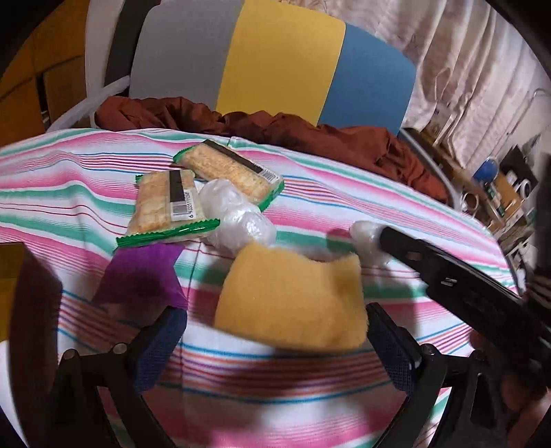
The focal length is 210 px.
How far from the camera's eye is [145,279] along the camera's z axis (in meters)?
0.098

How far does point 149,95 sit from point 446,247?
96.2 cm

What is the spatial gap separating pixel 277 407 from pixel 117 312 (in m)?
0.114

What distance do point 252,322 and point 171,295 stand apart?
0.049 meters

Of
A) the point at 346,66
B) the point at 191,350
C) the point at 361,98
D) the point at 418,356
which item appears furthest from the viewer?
the point at 361,98

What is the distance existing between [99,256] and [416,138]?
3.960ft

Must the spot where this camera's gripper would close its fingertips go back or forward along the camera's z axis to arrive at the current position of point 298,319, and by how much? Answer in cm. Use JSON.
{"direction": "back", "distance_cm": 3.9}

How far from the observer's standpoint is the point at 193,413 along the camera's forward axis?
0.276ft

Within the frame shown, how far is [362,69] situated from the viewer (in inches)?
21.36

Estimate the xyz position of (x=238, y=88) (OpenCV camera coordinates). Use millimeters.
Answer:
(-122, -521, 583)

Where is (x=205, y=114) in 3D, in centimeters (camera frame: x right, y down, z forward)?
(-11.6, -21.1, 29.9)

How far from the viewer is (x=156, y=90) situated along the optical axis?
53.6cm

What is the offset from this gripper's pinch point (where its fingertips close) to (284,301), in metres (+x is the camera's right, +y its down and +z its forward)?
(0.005, -0.006, -0.034)

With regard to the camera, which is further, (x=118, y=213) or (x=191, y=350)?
(x=118, y=213)

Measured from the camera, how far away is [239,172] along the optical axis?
0.188m

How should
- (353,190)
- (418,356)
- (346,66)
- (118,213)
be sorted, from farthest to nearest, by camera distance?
(346,66)
(353,190)
(118,213)
(418,356)

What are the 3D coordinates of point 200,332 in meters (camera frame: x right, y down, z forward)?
(-0.046, 0.058, 0.117)

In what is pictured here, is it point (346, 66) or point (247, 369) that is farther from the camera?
point (346, 66)

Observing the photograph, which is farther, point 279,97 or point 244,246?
point 279,97

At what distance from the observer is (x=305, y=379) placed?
0.115m

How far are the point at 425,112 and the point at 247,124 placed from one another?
1121 millimetres

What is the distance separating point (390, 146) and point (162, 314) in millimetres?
575

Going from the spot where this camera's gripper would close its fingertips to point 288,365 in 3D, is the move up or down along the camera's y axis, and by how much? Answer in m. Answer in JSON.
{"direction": "down", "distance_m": 0.046}

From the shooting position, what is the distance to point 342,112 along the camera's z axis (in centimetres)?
66.7

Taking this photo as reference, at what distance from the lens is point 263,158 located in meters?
0.240

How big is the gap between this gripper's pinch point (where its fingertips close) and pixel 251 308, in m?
0.038

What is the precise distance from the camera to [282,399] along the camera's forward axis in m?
0.104
